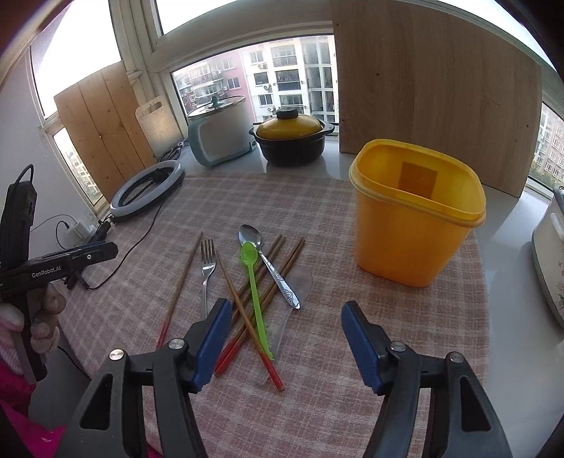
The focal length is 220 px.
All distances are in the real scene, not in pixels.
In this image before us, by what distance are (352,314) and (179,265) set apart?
309 millimetres

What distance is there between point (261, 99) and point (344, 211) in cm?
115.0

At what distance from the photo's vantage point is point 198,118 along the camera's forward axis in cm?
43.0

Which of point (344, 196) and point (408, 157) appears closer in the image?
point (408, 157)

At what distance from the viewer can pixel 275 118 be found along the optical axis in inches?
16.96

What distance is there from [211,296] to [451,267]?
351 mm

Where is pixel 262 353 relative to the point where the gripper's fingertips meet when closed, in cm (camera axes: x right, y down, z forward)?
(-2.5, 8.0, 8.3)

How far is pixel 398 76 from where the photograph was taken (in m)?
0.303

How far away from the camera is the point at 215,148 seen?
49.2cm

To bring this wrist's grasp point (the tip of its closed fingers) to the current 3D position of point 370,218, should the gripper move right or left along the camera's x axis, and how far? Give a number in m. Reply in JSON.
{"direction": "right", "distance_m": 0.082}

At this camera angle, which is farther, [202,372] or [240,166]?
[240,166]

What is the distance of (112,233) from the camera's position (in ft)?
1.421

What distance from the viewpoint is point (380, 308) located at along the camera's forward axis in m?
0.236

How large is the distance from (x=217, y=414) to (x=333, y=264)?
0.800 ft

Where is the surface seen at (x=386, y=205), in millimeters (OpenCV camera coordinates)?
(88, -34, 171)

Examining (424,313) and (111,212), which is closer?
(424,313)

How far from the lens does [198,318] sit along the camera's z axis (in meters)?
0.264

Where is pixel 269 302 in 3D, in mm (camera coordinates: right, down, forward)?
(-18, 72, 267)

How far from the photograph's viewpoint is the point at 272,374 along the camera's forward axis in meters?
0.197

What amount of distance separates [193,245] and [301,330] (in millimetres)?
234

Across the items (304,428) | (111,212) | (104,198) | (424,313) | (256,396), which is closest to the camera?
(304,428)

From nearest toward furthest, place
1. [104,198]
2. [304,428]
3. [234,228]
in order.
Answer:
1. [304,428]
2. [234,228]
3. [104,198]

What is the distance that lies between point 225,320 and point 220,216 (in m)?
0.311

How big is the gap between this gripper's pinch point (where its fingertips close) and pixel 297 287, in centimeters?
14.3

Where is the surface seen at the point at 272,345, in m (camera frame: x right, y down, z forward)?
(-0.013, 0.114, 0.228)

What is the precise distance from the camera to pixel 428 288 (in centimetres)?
23.8

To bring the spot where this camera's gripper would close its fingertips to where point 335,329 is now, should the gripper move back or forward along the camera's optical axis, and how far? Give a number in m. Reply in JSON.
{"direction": "forward", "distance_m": 0.102}
